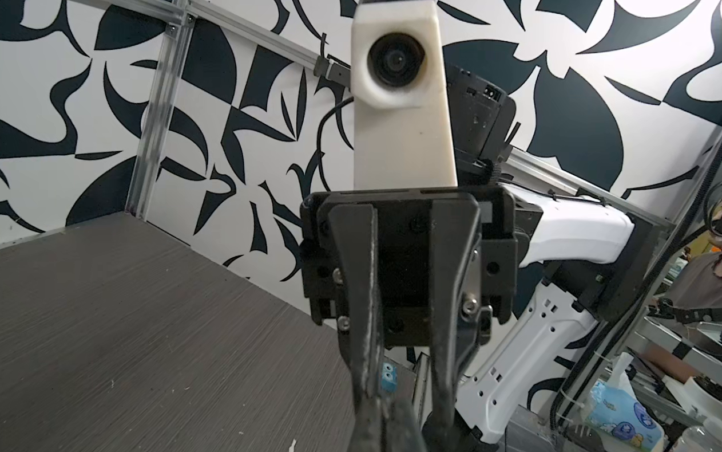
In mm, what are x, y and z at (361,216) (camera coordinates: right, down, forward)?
(1, -4, 154)

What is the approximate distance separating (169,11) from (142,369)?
2.003 feet

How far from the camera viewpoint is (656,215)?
0.667 metres

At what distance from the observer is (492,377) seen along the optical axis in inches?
18.60

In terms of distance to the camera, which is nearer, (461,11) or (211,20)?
(461,11)

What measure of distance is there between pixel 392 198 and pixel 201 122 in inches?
31.68

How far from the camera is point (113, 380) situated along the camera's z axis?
0.532 metres

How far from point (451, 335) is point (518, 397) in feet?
1.347

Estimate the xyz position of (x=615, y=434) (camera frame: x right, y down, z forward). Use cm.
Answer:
(49.7, 37.8, 73.9)

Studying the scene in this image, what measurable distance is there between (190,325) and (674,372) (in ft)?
4.417

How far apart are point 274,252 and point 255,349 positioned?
0.834 ft

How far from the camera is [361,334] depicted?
0.119 meters

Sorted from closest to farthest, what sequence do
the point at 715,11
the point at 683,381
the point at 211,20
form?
the point at 715,11
the point at 211,20
the point at 683,381

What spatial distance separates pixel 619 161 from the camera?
66.3cm

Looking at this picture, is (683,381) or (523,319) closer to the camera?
(523,319)

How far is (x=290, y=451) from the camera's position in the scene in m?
0.541

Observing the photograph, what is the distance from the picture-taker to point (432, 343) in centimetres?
13.1

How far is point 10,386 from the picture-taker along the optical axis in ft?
1.569

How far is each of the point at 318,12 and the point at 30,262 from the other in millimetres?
638

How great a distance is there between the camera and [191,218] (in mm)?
919

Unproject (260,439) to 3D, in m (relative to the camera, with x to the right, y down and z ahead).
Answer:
(-0.133, 0.266, 0.539)

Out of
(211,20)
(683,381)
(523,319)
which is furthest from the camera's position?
(683,381)

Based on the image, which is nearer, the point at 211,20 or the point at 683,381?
the point at 211,20
